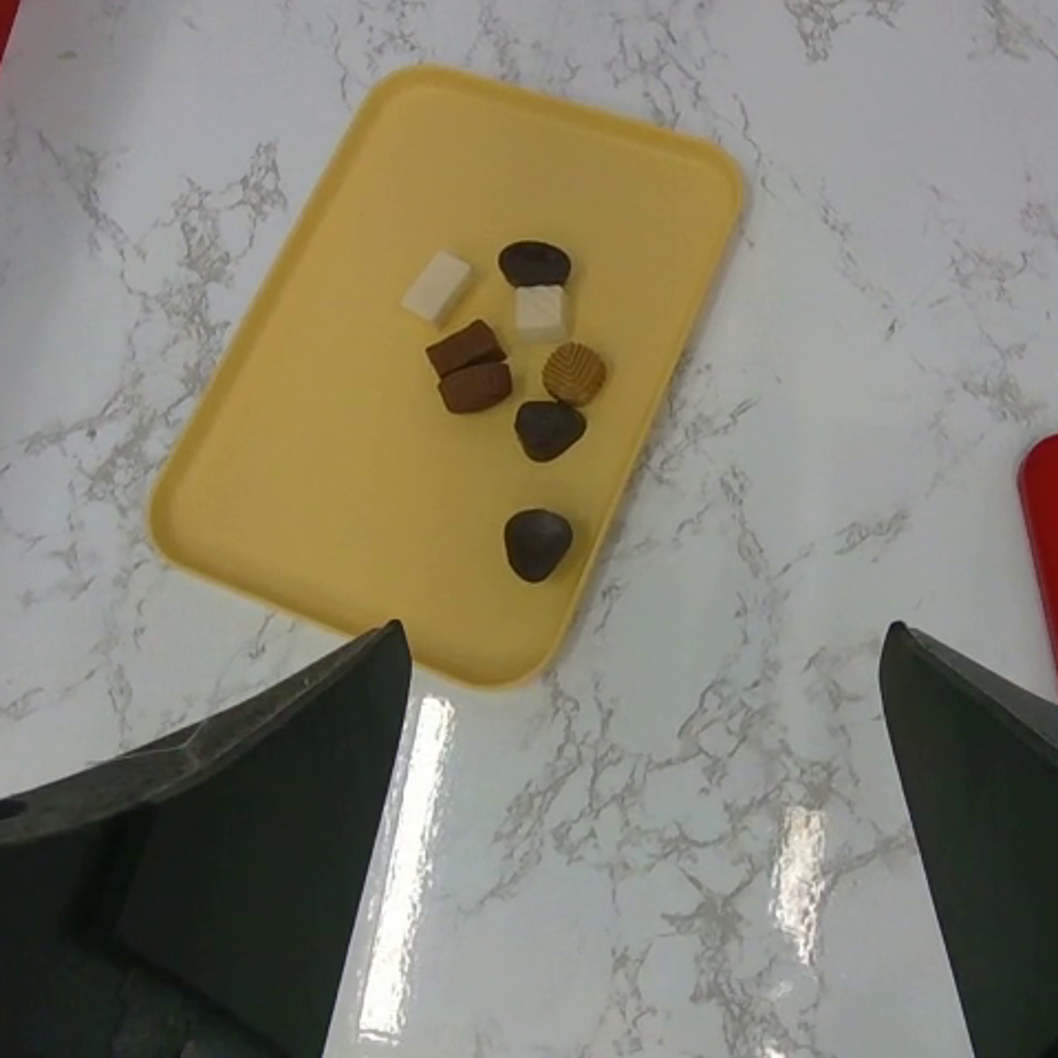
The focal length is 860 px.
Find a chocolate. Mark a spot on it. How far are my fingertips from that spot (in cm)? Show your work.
Where the fingertips would meet: pixel (640, 651), depth ≈ 14.9 cm
Chocolate: pixel (549, 430), depth ≈ 41.3 cm
Forward = object depth - fingertip depth = 41.3 - 14.9 = 26.4 cm
Right of the fingertips ≈ -4.7 cm
Down from the fingertips ≈ -6.9 cm
Distance = √(forward² + right² + down²) = √(26.4² + (-4.7)² + (-6.9)²) = 27.7 cm
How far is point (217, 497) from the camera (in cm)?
43.0
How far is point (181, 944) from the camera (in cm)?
7.9
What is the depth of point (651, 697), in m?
0.395
